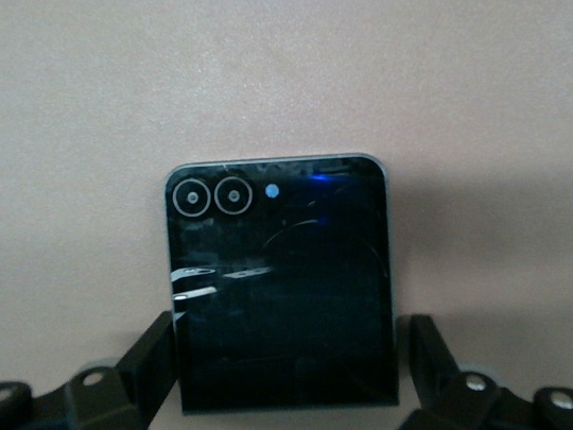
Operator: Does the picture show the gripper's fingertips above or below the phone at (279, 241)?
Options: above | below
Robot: below
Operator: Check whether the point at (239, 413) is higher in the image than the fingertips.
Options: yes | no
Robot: no
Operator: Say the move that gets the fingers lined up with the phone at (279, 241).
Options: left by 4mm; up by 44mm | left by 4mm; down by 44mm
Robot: left by 4mm; up by 44mm
